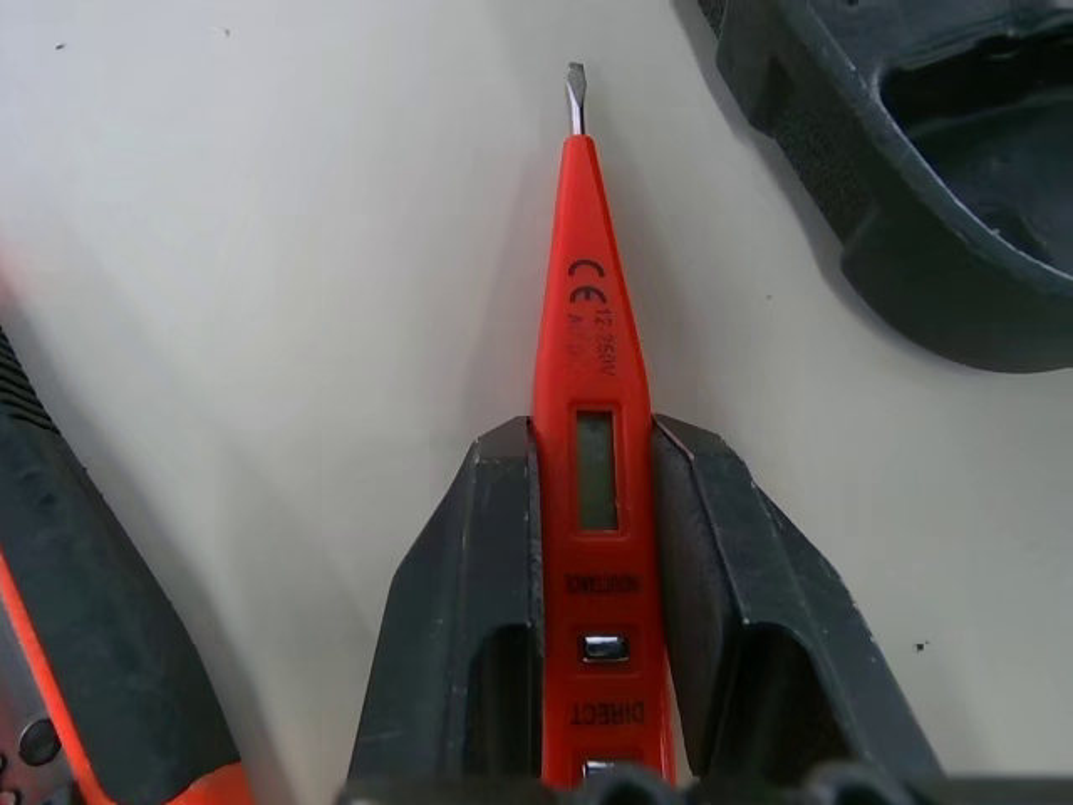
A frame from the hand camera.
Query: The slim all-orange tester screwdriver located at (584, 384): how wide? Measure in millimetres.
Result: Roughly 16 mm.
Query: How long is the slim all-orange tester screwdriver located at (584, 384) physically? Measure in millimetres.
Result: Best guess, 87 mm.
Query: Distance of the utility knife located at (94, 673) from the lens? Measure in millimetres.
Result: Depth: 78 mm.
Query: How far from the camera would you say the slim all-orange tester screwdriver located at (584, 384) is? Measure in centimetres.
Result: Roughly 8.9 cm from the viewpoint.
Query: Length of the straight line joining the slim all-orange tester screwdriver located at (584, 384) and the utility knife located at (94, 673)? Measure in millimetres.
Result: ~70 mm
